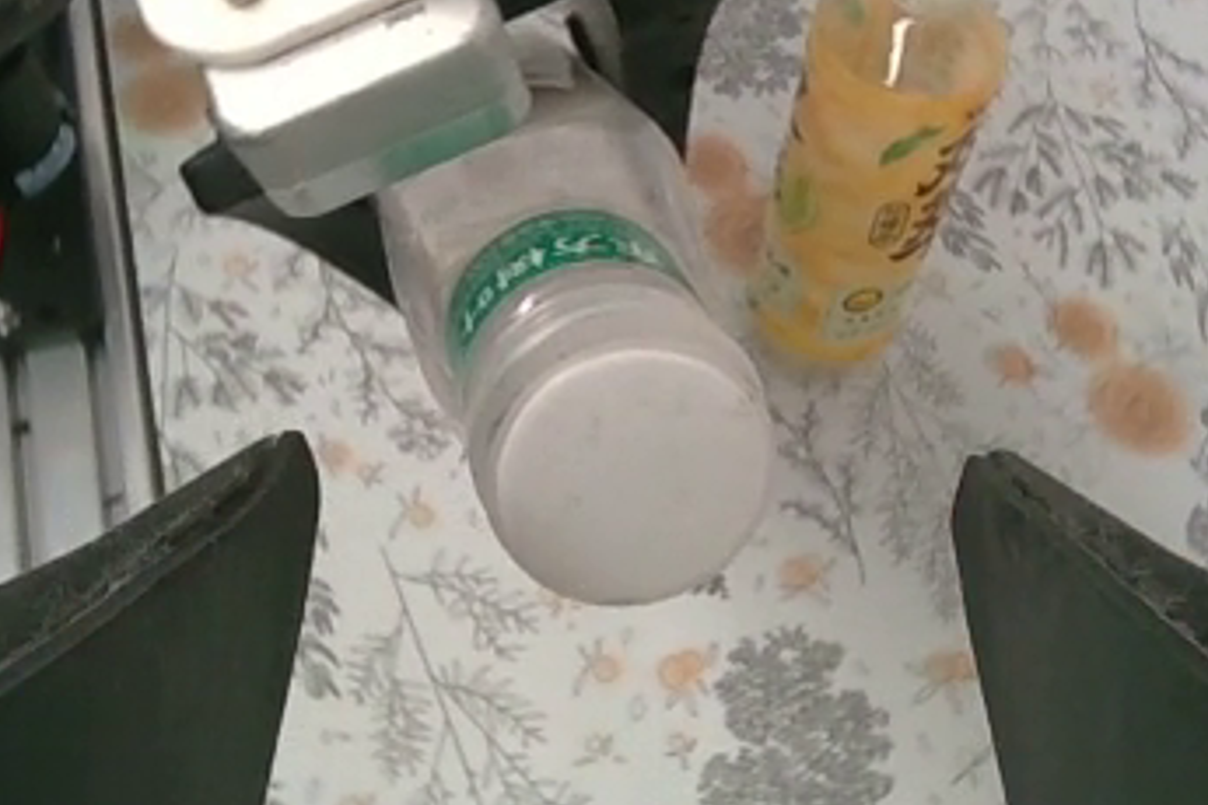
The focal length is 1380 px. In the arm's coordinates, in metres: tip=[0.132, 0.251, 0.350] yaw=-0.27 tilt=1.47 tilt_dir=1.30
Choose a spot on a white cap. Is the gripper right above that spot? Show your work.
White cap: pixel (621, 425)
Where the gripper would land: (608, 616)
Gap right in the image: about 0.000 m
Gap up in the image: about 0.019 m
Image right, in the arm's axes = (cos(yaw), sin(yaw)) = (cos(-0.27), sin(-0.27)) = (0.964, -0.267)
Image up, in the arm's axes = (-sin(yaw), cos(yaw)) = (0.267, 0.964)
Move = gap right * image right + gap up * image up = 0.000 * (0.964, -0.267) + 0.019 * (0.267, 0.964) = (0.005, 0.018) m
Target = tip + move = (0.132, 0.251) + (0.005, 0.018) = (0.137, 0.269) m
Distance to move = sqrt(0.005^2 + 0.018^2) = 0.019 m
Lined up (within 0.02 m)? 0.019 < 0.02, so yes
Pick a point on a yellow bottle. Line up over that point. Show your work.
Yellow bottle: pixel (908, 40)
Where the gripper would land: (608, 616)
Gap right in the image: about 0.090 m
Gap up in the image: about 0.227 m
Image right, in the arm's axes = (cos(yaw), sin(yaw)) = (cos(-0.27), sin(-0.27)) = (0.964, -0.267)
Image up, in the arm's axes = (-sin(yaw), cos(yaw)) = (0.267, 0.964)
Move = gap right * image right + gap up * image up = 0.090 * (0.964, -0.267) + 0.227 * (0.267, 0.964) = (0.147, 0.195) m
Target = tip + move = (0.132, 0.251) + (0.147, 0.195) = (0.279, 0.446) m
Distance to move = sqrt(0.147^2 + 0.195^2) = 0.244 m
Lined up to begin with (within 0.02 m)? 0.244 >= 0.02, so no
